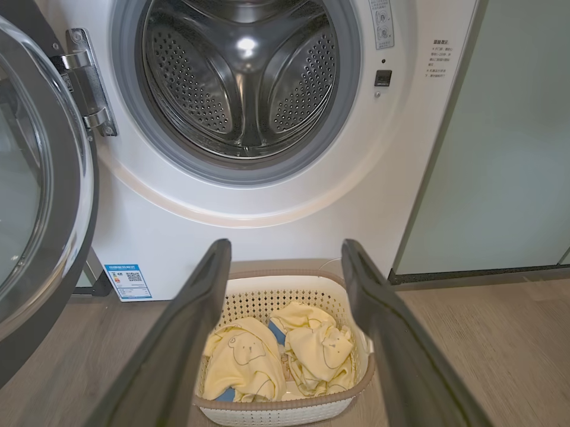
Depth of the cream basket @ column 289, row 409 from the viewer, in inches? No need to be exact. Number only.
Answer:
15
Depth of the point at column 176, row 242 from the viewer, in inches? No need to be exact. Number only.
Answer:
22
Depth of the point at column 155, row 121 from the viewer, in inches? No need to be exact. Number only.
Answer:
17
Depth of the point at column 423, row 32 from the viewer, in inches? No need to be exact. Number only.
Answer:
14
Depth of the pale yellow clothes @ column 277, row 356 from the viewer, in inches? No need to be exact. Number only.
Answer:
21
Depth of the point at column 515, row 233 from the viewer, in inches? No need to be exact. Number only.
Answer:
23
